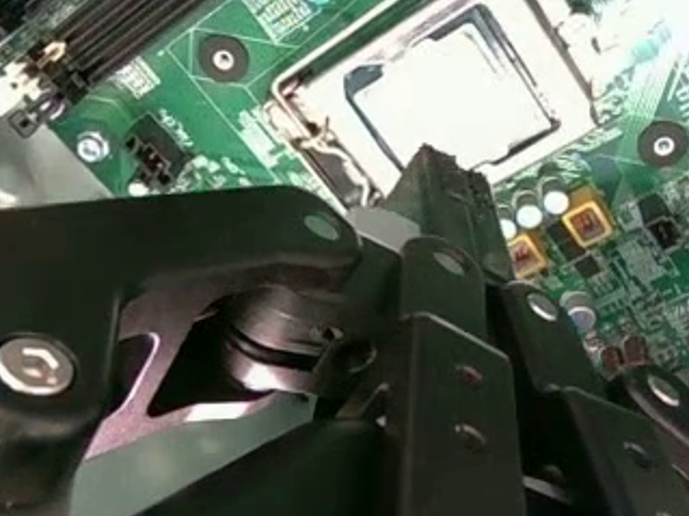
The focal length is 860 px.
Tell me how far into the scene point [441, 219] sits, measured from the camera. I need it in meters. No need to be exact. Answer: I'd say 0.14 meters.
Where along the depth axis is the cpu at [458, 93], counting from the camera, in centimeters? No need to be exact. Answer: The camera is 19 centimeters from the cpu at [458, 93].
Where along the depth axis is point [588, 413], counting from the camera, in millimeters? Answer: It's 98 millimeters away.
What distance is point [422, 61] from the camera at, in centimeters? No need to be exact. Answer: About 19 centimeters.
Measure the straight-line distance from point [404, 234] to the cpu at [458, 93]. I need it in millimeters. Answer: Best guess: 72 millimeters.
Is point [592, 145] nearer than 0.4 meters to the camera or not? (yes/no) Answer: yes
